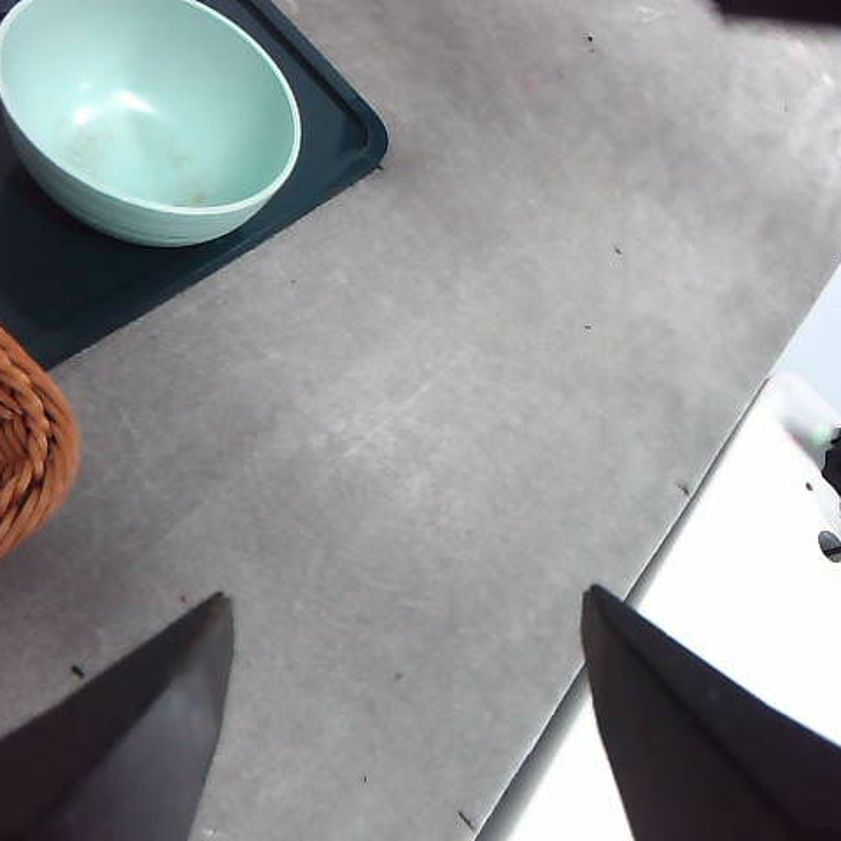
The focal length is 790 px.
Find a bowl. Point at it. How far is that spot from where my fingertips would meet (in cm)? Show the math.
Where the fingertips would meet: at (417, 612), depth: about 12.3 cm
Bowl: at (155, 121), depth: about 38.2 cm
Ahead = object depth - fingertip depth = 38.2 - 12.3 = 25.9 cm
Right of the fingertips: about -12.3 cm
Down from the fingertips: about -17.3 cm
Straight-line distance = sqrt(ahead^2 + right^2 + down^2) = sqrt(25.9^2 + (-12.3)^2 + (-17.3)^2) = 33.5 cm
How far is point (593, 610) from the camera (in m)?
0.115
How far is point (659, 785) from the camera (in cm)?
9.3
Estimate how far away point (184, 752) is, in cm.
10.1
